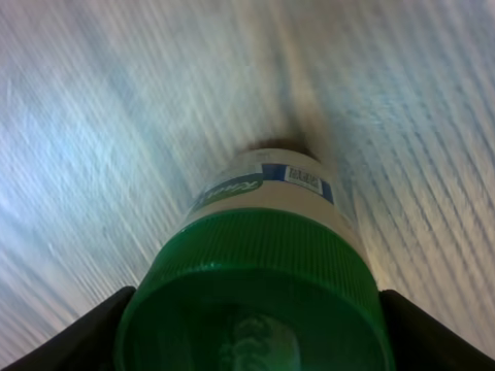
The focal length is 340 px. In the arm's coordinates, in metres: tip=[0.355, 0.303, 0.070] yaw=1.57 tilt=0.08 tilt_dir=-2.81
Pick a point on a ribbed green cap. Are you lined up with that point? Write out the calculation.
Ribbed green cap: pixel (256, 261)
Going straight down, the gripper lands at: (272, 201)
Gap right in the picture ≈ -0.001 m
Gap up in the picture ≈ 0.029 m, ignoring height (the point only appears below the landing spot because of the viewpoint)
Picture right, in the arm's axes = (cos(yaw), sin(yaw)) = (cos(1.57), sin(1.57)) = (0.001, 1.000)
Picture up, in the arm's axes = (-sin(yaw), cos(yaw)) = (-1.000, 0.001)
Move = gap right * picture right + gap up * picture up = -0.001 * (0.001, 1.000) + 0.029 * (-1.000, 0.001) = (-0.029, -0.001) m
Target = tip + move = (0.355, 0.303) + (-0.029, -0.001) = (0.326, 0.302) m
Length of the move = sqrt((-0.029)^2 + (-0.001)^2) = 0.029 m
Lined up (within 0.02 m)? 0.029 >= 0.02, so no
